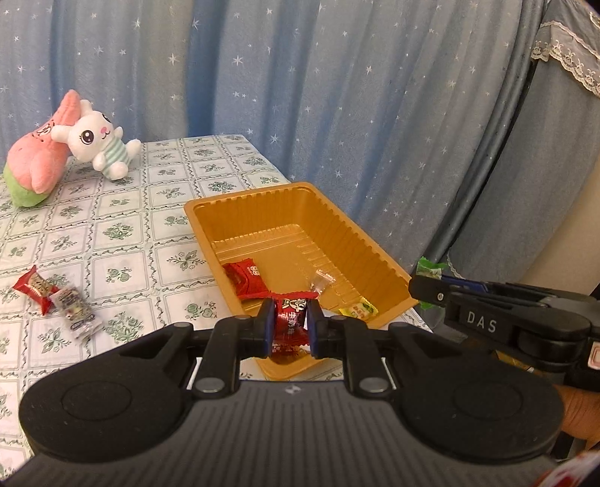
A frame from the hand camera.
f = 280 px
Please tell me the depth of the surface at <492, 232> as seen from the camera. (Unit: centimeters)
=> approx. 88.5 centimeters
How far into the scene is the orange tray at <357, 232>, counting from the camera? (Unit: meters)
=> approx. 0.378 meters
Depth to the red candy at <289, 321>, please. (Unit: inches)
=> approx. 5.3 inches
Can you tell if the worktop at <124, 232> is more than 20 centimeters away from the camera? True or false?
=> true
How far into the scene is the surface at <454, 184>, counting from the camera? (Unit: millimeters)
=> approx. 1005 millimeters
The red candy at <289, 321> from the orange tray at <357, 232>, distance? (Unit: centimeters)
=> approx. 26.4 centimeters
